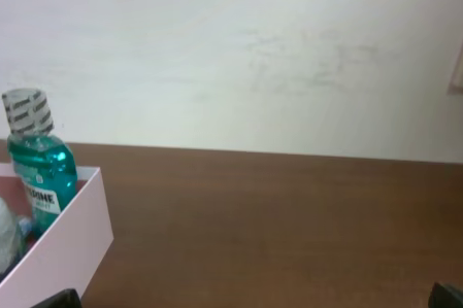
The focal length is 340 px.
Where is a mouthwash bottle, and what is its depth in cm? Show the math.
Pixel: (41, 155)
Opposite edges: (14, 166), (69, 149)
Size in the image = sqrt((69 - 14)**2 + (166 - 149)**2) = 58 px
Physical size ~ 5.2 cm
Depth = focal length * physical size / size in the image = 340 * 5.2 / 58 = 30.5 cm
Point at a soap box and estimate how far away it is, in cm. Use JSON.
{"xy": [57, 267], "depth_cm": 26.9}
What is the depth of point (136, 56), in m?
0.56
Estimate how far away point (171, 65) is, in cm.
56.1
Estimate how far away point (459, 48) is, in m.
0.52
